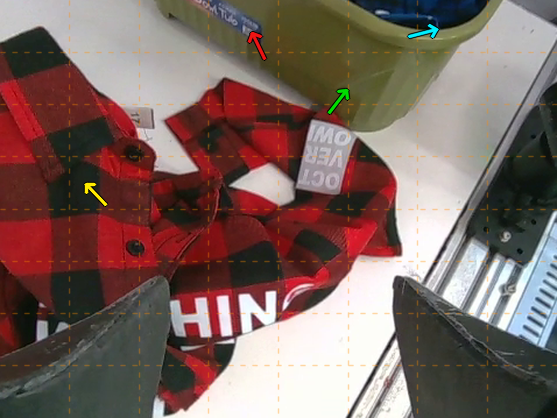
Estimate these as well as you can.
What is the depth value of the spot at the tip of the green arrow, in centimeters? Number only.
44.0
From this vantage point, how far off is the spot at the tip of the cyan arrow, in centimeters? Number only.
35.9
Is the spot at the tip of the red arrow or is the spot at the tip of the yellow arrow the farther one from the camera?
spot at the tip of the red arrow
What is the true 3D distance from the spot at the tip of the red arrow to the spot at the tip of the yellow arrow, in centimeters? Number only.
24.0
